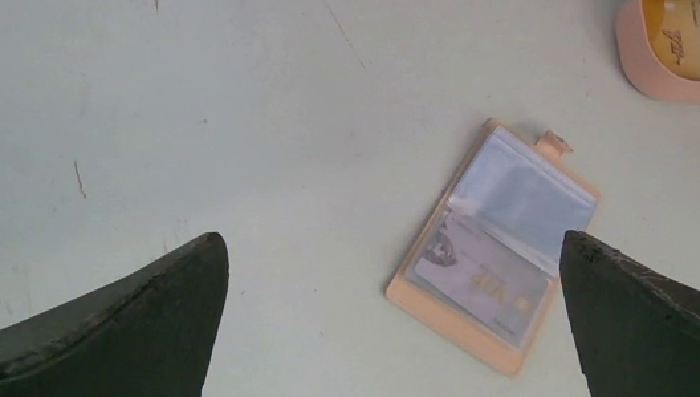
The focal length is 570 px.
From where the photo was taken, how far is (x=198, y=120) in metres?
0.393

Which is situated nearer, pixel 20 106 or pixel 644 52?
pixel 20 106

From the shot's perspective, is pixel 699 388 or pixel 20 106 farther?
pixel 20 106

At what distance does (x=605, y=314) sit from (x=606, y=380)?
1.4cm

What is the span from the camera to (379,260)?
0.387 meters

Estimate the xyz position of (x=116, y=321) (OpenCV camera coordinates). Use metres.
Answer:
(-0.037, 0.020, 0.095)

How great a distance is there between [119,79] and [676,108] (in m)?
0.436

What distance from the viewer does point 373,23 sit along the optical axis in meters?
0.434

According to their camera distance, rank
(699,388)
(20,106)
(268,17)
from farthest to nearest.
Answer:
(268,17) → (20,106) → (699,388)

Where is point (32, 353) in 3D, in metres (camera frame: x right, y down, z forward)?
(-0.041, 0.020, 0.078)

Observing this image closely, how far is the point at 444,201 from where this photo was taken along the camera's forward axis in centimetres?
40.2

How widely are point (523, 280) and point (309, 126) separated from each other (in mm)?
184

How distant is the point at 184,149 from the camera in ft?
1.271

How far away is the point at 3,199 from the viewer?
36.3cm

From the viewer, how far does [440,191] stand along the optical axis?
407 millimetres

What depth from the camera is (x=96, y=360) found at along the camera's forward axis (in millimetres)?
89

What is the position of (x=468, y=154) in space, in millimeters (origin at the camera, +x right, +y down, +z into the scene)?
(88, -32, 414)

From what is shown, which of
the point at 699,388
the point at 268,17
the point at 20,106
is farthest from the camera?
the point at 268,17

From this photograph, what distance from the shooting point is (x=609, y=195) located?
426 mm

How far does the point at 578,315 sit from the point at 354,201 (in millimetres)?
270

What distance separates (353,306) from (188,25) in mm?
228

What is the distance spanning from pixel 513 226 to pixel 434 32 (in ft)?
0.537

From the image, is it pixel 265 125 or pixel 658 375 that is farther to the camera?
pixel 265 125
